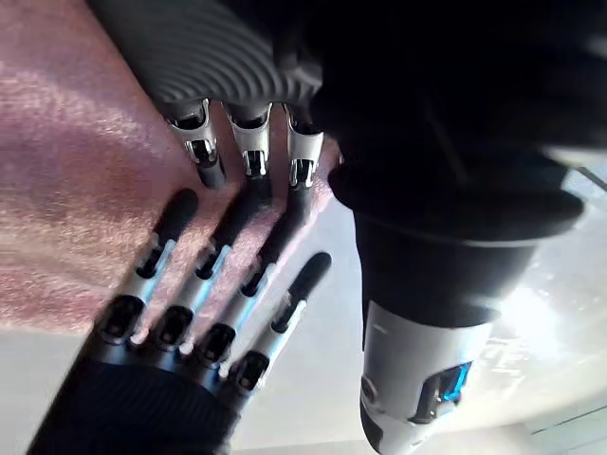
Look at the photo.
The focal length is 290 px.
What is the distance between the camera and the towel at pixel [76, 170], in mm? about 153mm
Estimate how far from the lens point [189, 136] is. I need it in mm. about 131mm
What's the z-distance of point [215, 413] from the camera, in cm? about 13.7cm
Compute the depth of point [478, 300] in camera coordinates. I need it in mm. about 62mm
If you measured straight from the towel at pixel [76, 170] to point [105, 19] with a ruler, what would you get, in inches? about 4.5in
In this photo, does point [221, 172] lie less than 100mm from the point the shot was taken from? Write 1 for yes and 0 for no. 0
